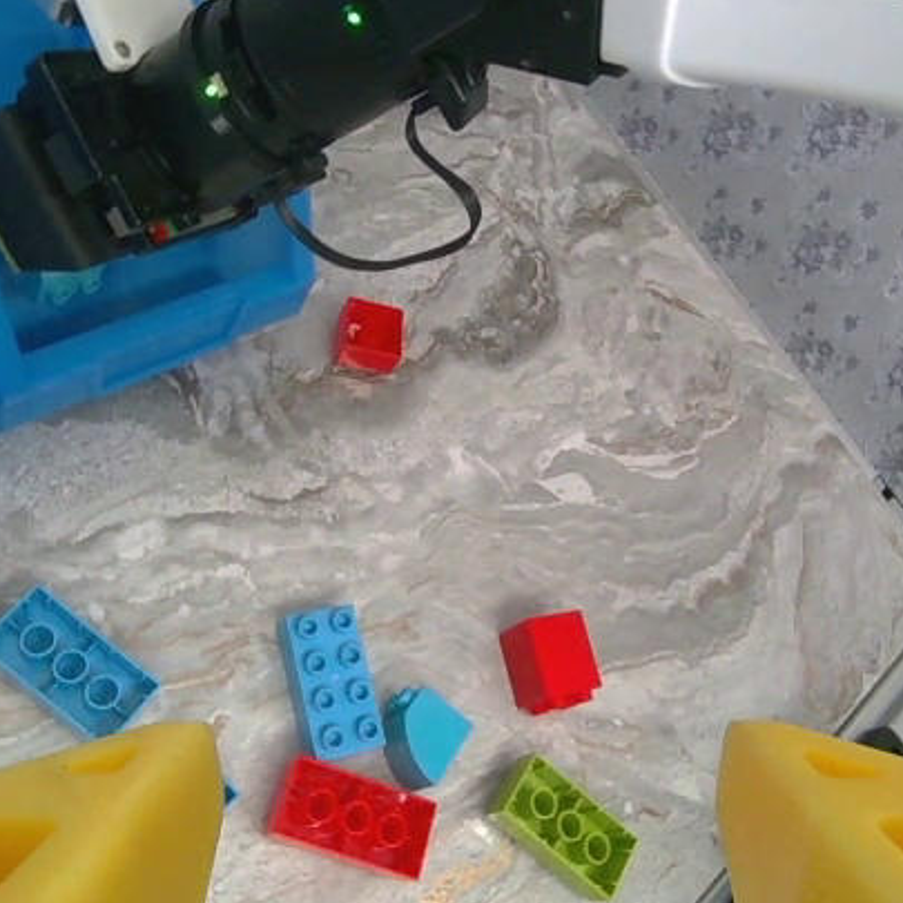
Would the longer lime brick at <542, 808> make it through a 8 cm-wide passage?

yes

What is the maximum extent of the longer lime brick at <542, 808> in centimetres? Tell me briefly.

Measured end to end, the longer lime brick at <542, 808> is approximately 6.8 cm.

